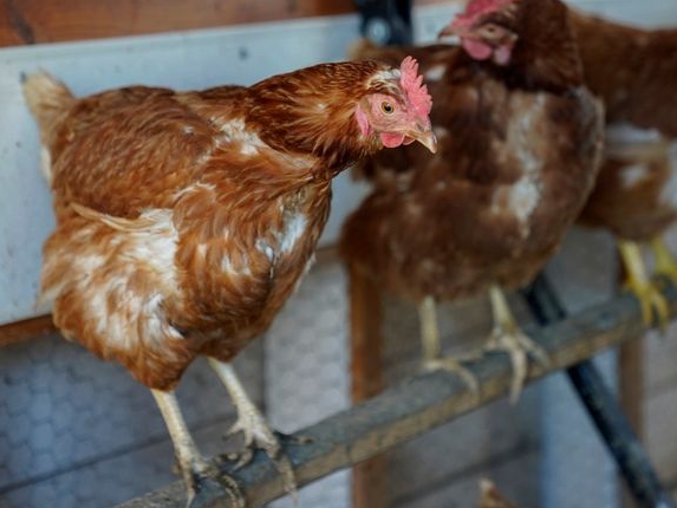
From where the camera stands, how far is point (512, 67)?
1.97m

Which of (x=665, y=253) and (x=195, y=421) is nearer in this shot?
(x=195, y=421)

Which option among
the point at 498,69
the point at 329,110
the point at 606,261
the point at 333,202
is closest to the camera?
the point at 329,110

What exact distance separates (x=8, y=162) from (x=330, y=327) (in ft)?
3.14

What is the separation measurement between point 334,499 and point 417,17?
45.2 inches

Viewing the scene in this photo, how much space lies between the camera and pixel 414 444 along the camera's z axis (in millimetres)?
2811

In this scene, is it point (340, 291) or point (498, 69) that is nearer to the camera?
point (498, 69)

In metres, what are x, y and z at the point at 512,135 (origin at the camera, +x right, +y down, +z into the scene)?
(0.32, -0.22, 2.00)

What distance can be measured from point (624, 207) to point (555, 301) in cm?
28

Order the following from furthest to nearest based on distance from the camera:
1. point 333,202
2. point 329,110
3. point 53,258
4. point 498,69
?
point 333,202 > point 498,69 > point 53,258 > point 329,110

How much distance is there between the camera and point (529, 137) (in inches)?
78.7

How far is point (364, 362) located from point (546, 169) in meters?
0.78

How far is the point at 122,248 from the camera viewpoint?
1.57 meters

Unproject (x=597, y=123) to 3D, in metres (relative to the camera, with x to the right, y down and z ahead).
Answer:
(0.50, -0.25, 2.09)

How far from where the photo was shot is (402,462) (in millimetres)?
2798

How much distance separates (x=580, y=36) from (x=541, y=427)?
1.24 meters

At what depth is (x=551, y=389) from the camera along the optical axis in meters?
3.17

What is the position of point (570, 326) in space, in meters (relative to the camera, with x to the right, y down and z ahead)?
(0.50, 0.16, 2.36)

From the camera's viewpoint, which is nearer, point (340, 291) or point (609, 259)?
point (340, 291)

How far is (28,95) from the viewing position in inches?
70.8

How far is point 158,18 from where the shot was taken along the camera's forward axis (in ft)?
6.58

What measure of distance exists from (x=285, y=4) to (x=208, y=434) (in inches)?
35.7

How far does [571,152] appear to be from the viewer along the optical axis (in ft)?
6.65
